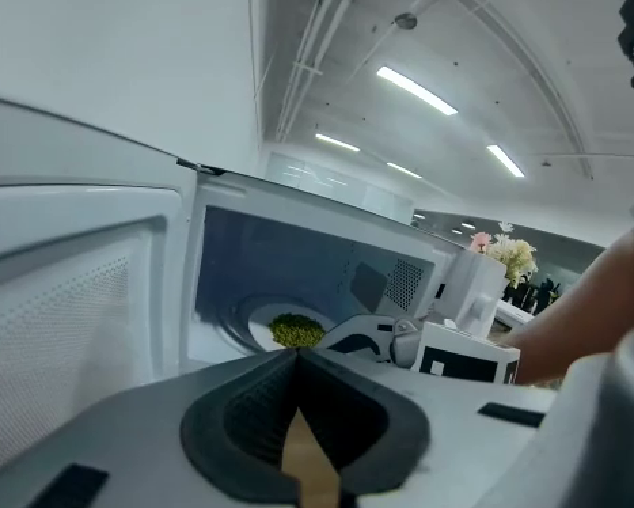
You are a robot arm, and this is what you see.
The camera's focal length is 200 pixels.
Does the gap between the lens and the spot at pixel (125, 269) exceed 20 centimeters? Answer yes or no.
No
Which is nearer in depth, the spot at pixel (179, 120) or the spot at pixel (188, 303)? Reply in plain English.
Between the spot at pixel (179, 120) and the spot at pixel (188, 303), the lens is nearest to the spot at pixel (188, 303).
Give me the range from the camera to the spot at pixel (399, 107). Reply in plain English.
From where the picture was taken, the spot at pixel (399, 107) is about 340.3 centimeters away.
